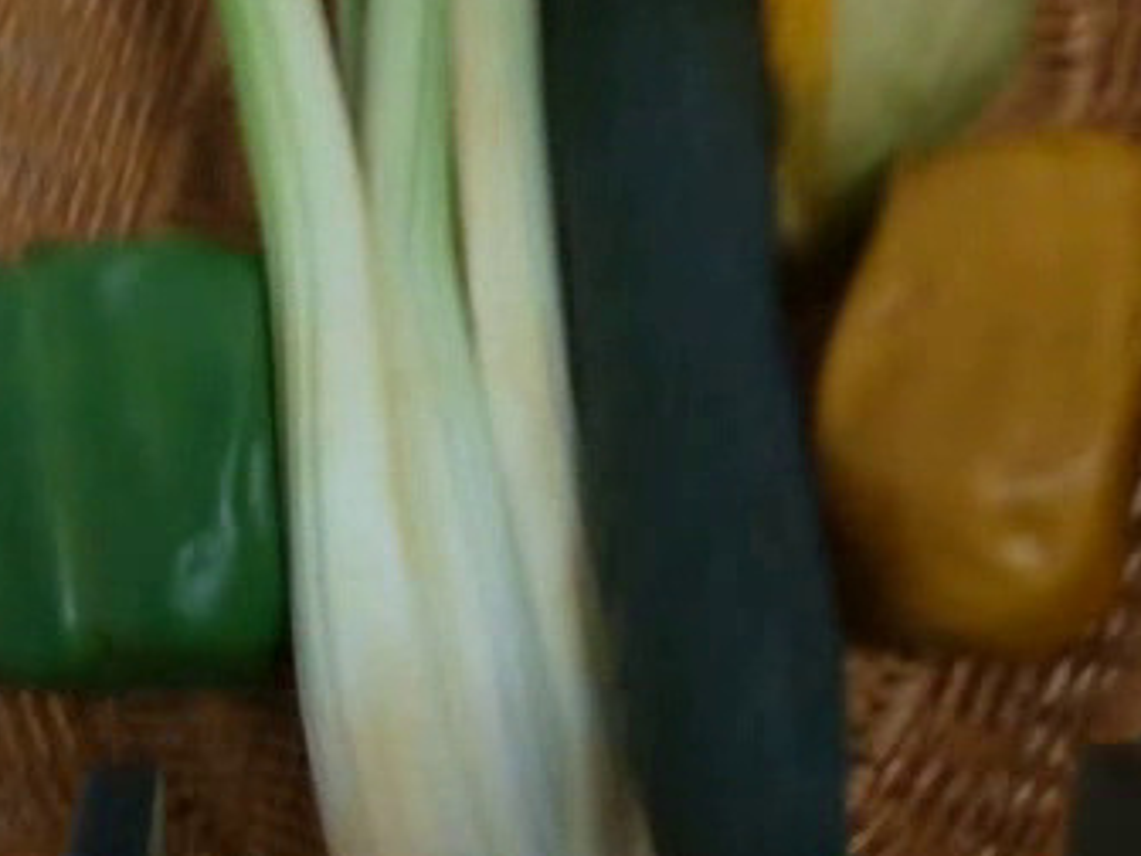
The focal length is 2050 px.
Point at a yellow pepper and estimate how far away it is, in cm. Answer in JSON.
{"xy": [996, 385], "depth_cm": 33.0}
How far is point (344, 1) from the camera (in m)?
0.37
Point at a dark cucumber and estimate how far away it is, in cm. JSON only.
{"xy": [704, 511], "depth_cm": 32.8}
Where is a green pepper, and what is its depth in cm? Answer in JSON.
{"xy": [100, 463], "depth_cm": 34.6}
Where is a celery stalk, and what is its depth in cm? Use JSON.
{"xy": [436, 684], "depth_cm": 33.7}
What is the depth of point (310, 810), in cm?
38.7
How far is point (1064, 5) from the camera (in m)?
0.40
